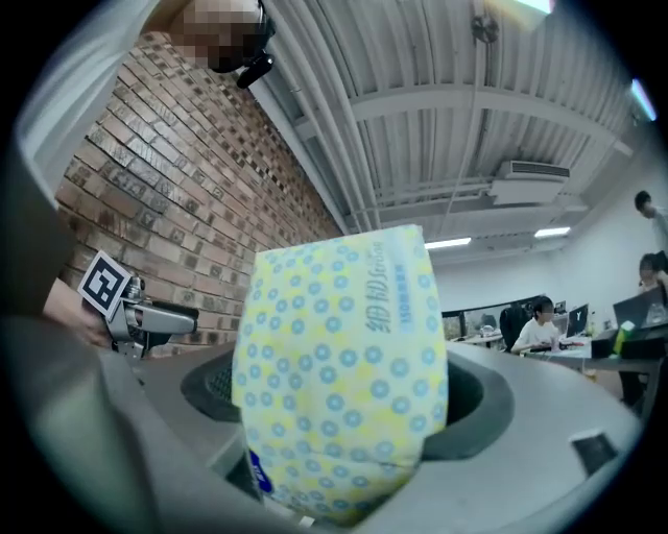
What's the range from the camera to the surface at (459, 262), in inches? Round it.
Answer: 115 in
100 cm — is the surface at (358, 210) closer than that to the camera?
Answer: no
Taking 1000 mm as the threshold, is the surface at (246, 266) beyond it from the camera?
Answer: no
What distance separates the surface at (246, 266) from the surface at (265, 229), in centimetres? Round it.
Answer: 24 cm
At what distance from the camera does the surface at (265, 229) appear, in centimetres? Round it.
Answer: 79 cm
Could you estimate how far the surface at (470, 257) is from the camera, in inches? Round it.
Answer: 106 in
